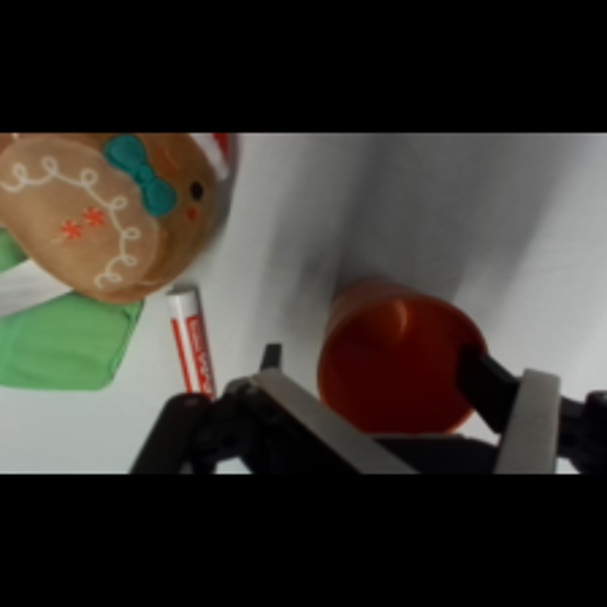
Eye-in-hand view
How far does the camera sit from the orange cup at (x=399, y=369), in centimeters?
In camera coordinates, the orange cup at (x=399, y=369) has a depth of 20.5 centimeters.

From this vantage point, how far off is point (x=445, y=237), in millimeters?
Point (x=445, y=237) is at a depth of 203 millimeters.

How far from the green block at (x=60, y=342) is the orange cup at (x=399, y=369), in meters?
distance from the orange cup at (x=399, y=369) to the green block at (x=60, y=342) is roughly 0.208 meters

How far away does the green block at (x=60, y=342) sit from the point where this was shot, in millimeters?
The green block at (x=60, y=342) is at a depth of 199 millimeters.

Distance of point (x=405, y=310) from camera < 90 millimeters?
No

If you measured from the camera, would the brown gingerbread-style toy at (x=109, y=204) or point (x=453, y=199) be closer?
Between the brown gingerbread-style toy at (x=109, y=204) and point (x=453, y=199), the one that comes first in depth is the brown gingerbread-style toy at (x=109, y=204).

